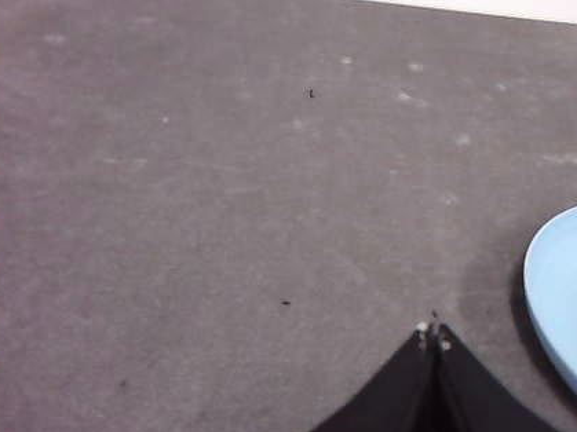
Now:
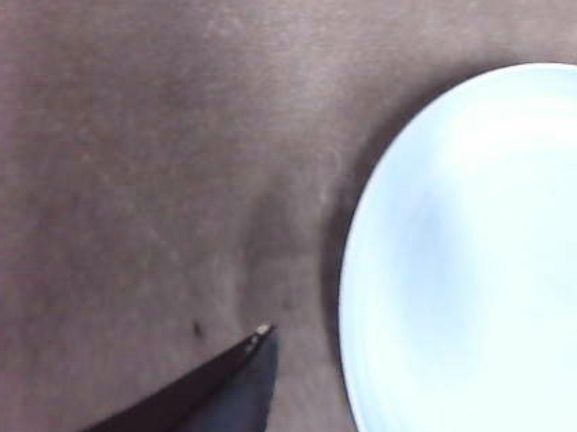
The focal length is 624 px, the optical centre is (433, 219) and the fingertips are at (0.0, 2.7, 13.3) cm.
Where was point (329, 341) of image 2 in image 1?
[518, 330]
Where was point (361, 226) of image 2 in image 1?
[530, 273]
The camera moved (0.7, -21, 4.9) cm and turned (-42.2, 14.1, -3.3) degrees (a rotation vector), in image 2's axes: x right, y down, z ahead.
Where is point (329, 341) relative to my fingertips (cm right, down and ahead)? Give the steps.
In image 1: (518, 330)
Lens distortion: small
Corrected for the turn = (518, 330) rotated by (42.2, -14.1, 3.3) degrees = (365, -174)
Disparity in y = -174 - 341 = -515 px
Pixels from centre = -174 - 219 = -393 px
Depth = (focal length * move down - pixels from centre * move ahead) / disparity = (624 * (-21) - (-393) * 4.9) / (-515) = (-13104 - (-1925.7)) / (-515) = -11178.3 / (-515) = 21.7 cm
Right of the camera = (x - centre x) * depth / focal length = (329 - 433) * 21.7 / 624 = -3.6 cm
Down from the camera = (y - centre y) * depth / focal length = (341 - 219) * 21.7 / 624 = 4.2 cm
Offset = (right, down, depth) - fingertips = (-3.6, 4.2, 21.7) - (0.0, 2.7, 13.3) = (-3.6, 1.5, 8.4) cm
Between the fingers? no
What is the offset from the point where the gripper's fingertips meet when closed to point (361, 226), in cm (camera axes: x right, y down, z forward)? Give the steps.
In image 1: (530, 273)
Lens distortion: small
Corrected for the turn = (530, 273) rotated by (42.2, -14.1, 3.3) degrees = (384, -254)
Disparity in y = -254 - 226 = -480 px
Pixels from centre = -254 - 219 = -473 px
Depth = (focal length * move down - pixels from centre * move ahead) / disparity = (624 * (-21) - (-473) * 4.9) / (-480) = (-13104 - (-2317.7)) / (-480) = -10786.3 / (-480) = 22.5 cm
Right of the camera = (x - centre x) * depth / focal length = (361 - 433) * 22.5 / 624 = -2.6 cm
Down from the camera = (y - centre y) * depth / focal length = (226 - 219) * 22.5 / 624 = 0.3 cm
Offset = (right, down, depth) - fingertips = (-2.6, 0.3, 22.5) - (0.0, 2.7, 13.3) = (-2.6, -2.4, 9.2) cm
Between the fingers? no
